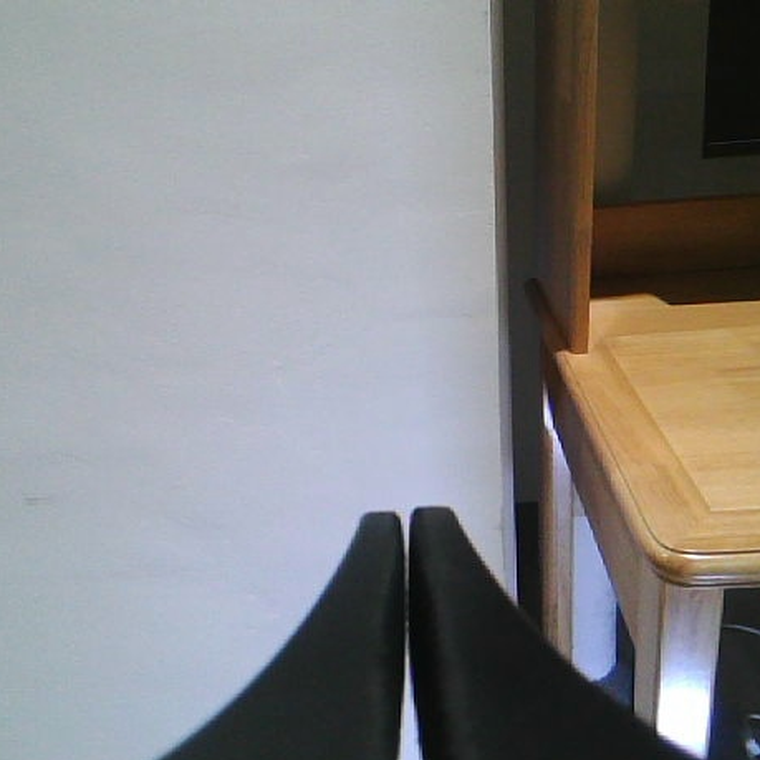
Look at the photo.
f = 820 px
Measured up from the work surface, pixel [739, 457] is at 0 centimeters.
